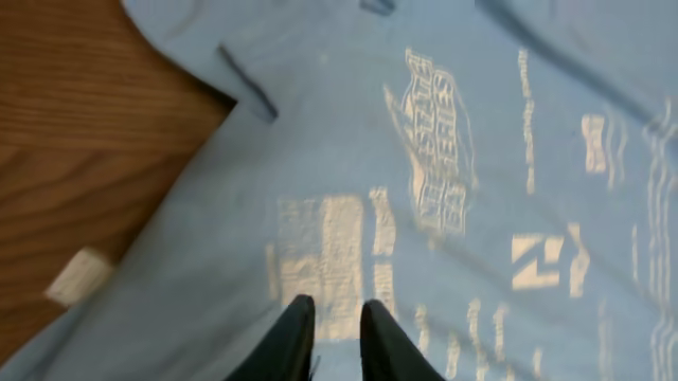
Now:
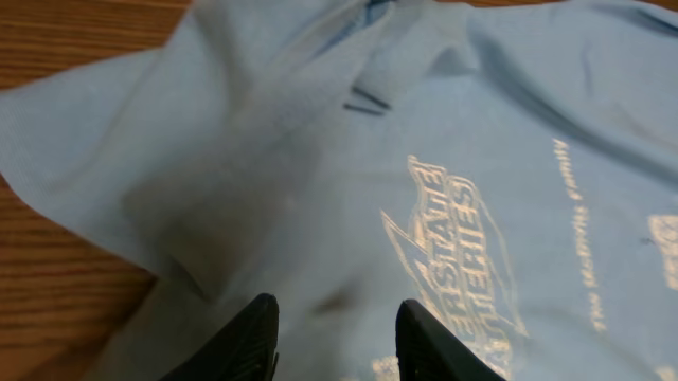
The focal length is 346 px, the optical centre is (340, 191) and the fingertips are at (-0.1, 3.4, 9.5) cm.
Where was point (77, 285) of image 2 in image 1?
[171, 117]
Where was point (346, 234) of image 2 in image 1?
[357, 100]
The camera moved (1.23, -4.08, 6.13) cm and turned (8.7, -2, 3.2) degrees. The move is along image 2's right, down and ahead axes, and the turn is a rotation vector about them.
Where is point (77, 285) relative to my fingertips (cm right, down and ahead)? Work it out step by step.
Match in image 1: (171, 117)
Lens distortion: small
With the camera's turn undone = (171, 117) rotated by (-8.7, 2, -3.2) degrees = (186, 180)
Parallax in x = 186 - 77 = 109 px
Pixels from centre = 186 - 340 = -154 px
Depth = (focal length · move right - pixels from centre · move ahead) / parallax = (346 · 1.23 - (-154) · 6.13) / 109 = (425.58 - (-944.02)) / 109 = 1369.6 / 109 = 12.6 cm
Right of the camera = (x - centre x) · depth / focal length = (77 - 340) · 12.6 / 346 = -9.6 cm
Down from the camera = (y - centre y) · depth / focal length = (285 - 191) · 12.6 / 346 = 3.4 cm
From the fingertips = (right, down, depth) - fingertips = (-9.6, 3.4, 12.6) - (-0.1, 3.4, 9.5) = (-9.5, 0.0, 3.1) cm
Is that point where the fingertips would close? no
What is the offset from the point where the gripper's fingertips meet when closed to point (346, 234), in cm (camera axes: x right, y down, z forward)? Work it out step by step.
Match in image 1: (357, 100)
Lens distortion: small
With the camera's turn undone = (357, 100) rotated by (-8.7, 2, -3.2) degrees = (365, 153)
Parallax in y = 153 - 234 = -81 px
Pixels from centre = 153 - 191 = -38 px
Depth = (focal length · move down - pixels from centre · move ahead) / parallax = (346 · (-4.08) - (-38) · 6.13) / (-81) = (-1411.68 - (-232.94)) / (-81) = -1178.74 / (-81) = 14.6 cm
Right of the camera = (x - centre x) · depth / focal length = (346 - 340) · 14.6 / 346 = 0.3 cm
Down from the camera = (y - centre y) · depth / focal length = (234 - 191) · 14.6 / 346 = 1.8 cm
From the fingertips = (right, down, depth) - fingertips = (0.3, 1.8, 14.6) - (-0.1, 3.4, 9.5) = (0.4, -1.6, 5.1) cm
Is that point where the fingertips would close? no
